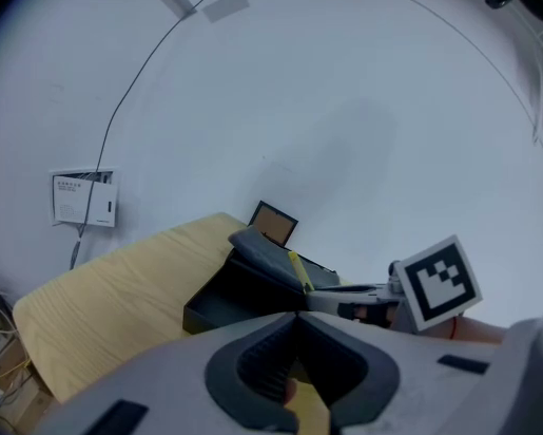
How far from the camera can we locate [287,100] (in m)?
0.476

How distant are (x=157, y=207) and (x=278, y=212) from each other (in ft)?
1.847

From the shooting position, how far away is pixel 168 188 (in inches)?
25.01

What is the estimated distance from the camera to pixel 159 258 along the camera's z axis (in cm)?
27.4

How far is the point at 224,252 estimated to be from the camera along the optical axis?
0.383 meters

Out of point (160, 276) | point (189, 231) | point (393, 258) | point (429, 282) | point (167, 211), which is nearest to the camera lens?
point (429, 282)

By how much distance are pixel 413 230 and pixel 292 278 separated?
20.05 inches

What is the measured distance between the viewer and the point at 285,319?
9.0cm

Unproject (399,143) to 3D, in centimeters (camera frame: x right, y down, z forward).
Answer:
(41.4, -26.1, 41.1)

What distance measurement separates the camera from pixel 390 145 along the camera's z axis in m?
0.421

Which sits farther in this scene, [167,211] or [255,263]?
[167,211]

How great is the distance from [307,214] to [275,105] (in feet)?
1.286

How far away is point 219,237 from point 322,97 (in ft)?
1.789

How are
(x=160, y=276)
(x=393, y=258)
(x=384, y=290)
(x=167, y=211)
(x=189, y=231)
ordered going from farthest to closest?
(x=167, y=211)
(x=393, y=258)
(x=189, y=231)
(x=160, y=276)
(x=384, y=290)

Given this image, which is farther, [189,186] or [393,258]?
[189,186]

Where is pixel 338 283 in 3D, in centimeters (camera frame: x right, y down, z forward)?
(14.4, 14.3, 30.6)

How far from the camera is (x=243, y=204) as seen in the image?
0.577m

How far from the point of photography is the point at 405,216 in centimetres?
44.4

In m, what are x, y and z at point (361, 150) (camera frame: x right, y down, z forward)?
(0.283, -0.224, 0.451)

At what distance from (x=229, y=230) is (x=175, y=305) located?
30.8 centimetres

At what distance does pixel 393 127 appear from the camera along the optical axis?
0.406 metres

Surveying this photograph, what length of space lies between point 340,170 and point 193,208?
568 millimetres

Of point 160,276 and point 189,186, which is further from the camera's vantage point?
point 189,186
